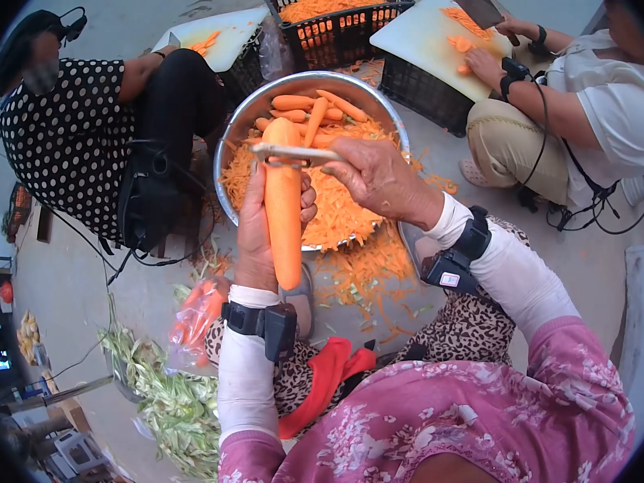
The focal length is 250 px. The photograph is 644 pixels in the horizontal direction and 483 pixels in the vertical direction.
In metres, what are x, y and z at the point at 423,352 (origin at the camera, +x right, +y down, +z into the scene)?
(0.193, 0.215, 0.411)

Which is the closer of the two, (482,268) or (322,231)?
(482,268)

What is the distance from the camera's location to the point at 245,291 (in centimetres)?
27.4

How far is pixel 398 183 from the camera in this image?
0.229 metres

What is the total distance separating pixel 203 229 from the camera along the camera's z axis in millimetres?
788

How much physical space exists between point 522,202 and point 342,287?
74.8 centimetres

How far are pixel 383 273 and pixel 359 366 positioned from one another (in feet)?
1.089

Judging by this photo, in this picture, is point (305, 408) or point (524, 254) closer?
point (524, 254)

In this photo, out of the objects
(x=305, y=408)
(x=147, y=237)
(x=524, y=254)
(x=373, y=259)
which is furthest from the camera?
(x=373, y=259)

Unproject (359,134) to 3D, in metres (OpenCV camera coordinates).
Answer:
(0.115, -0.328, 0.703)

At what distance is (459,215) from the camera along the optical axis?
0.233 m

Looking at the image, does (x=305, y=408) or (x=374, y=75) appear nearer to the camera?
(x=305, y=408)

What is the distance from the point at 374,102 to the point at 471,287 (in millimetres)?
604

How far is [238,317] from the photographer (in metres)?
0.269

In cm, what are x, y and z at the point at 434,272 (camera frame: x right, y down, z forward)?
(12.2, 3.4, 24.7)

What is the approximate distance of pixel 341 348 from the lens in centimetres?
45.2

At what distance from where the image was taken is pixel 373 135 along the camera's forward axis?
67.1cm

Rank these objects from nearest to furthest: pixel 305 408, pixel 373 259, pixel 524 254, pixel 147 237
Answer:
pixel 524 254
pixel 305 408
pixel 147 237
pixel 373 259

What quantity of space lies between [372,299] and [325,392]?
0.400 metres

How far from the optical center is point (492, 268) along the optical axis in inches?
9.10

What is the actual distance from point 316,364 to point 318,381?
0.097 ft

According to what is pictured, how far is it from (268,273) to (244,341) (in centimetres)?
8.9

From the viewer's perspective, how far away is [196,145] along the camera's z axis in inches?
33.51
